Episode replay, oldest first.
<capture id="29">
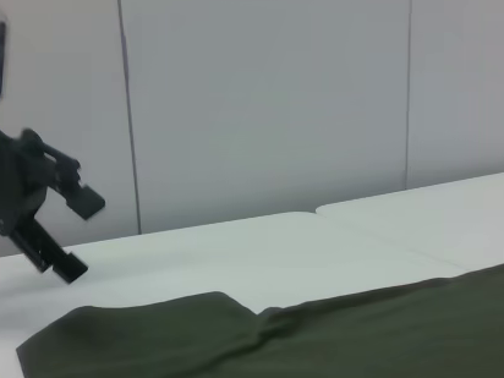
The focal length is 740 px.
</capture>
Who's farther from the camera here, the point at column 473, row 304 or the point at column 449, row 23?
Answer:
The point at column 449, row 23.
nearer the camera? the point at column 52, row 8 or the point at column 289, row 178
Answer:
The point at column 52, row 8.
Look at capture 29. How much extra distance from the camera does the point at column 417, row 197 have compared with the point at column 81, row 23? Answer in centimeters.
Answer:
12.7 cm.
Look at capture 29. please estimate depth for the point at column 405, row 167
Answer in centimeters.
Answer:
103.5 cm.
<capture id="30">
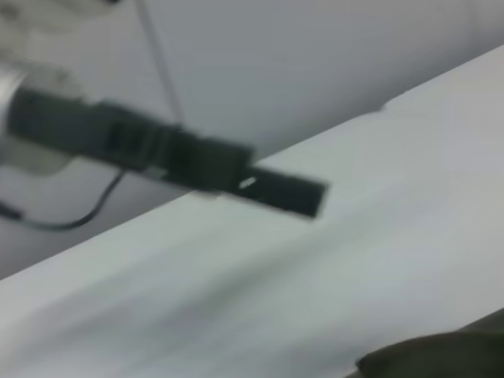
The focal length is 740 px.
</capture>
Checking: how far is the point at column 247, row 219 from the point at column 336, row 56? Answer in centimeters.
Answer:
30.9 cm.
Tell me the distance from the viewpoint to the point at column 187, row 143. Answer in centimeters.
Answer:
37.0 cm.
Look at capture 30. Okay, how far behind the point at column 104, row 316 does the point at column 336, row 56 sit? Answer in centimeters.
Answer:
32.5 cm.
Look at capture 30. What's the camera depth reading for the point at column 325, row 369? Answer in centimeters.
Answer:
39.8 cm.
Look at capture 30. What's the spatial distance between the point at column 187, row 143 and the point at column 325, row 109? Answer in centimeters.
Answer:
54.4 cm.
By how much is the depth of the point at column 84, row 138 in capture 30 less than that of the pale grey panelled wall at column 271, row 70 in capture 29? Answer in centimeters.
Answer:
55.9 cm.
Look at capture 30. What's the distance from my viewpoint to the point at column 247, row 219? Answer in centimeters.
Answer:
66.3 cm.
